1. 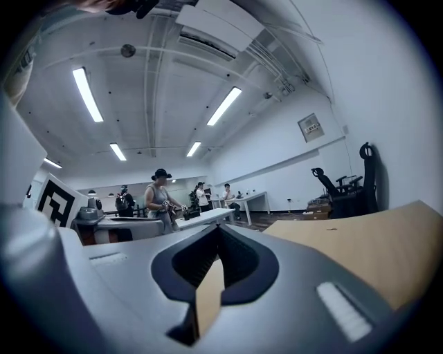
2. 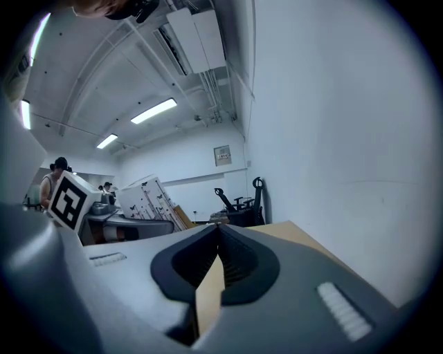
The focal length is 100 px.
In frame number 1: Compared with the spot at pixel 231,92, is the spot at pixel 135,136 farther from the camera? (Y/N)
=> Y
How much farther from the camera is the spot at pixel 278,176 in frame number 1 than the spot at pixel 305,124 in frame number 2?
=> 2.3 m
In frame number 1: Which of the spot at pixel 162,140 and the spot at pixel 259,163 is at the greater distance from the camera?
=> the spot at pixel 162,140
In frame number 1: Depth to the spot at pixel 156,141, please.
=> ~3.5 m
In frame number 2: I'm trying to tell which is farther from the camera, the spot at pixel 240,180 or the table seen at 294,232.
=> the spot at pixel 240,180
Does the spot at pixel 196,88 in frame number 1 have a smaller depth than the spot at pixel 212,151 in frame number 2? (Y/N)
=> Y
